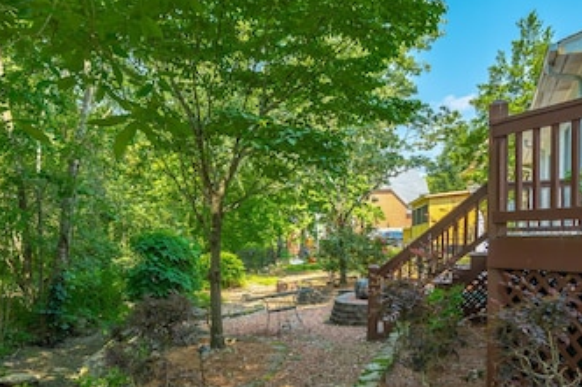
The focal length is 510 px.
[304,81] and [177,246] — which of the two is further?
[177,246]

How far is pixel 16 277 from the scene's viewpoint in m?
9.28

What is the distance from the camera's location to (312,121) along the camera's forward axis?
754 centimetres

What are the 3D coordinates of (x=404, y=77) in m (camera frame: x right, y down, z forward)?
(4.12, -4.23, 20.38)

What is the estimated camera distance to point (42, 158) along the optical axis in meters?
9.73

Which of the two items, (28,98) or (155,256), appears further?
(155,256)

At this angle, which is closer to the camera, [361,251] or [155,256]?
[155,256]

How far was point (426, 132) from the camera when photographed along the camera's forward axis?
2140cm

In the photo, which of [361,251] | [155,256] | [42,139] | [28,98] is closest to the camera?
[42,139]

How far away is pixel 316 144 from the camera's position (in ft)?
19.8

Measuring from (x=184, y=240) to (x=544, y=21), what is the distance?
2040 cm

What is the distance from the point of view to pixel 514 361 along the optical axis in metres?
3.94

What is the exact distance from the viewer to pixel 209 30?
578 centimetres

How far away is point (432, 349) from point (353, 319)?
16.7ft

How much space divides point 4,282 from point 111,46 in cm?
851

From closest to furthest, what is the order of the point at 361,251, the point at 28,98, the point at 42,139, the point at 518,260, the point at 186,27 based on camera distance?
the point at 42,139, the point at 518,260, the point at 186,27, the point at 28,98, the point at 361,251

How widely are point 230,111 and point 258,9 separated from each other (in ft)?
3.45

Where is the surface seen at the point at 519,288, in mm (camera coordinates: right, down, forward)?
(1705, 730, 4005)

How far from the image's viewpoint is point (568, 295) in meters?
3.65

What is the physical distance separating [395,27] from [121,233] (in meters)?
9.47

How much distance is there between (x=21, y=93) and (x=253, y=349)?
4743 millimetres

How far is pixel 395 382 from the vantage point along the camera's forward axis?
467 centimetres

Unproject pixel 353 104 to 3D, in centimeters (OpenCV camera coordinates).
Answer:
(72, -105, 649)
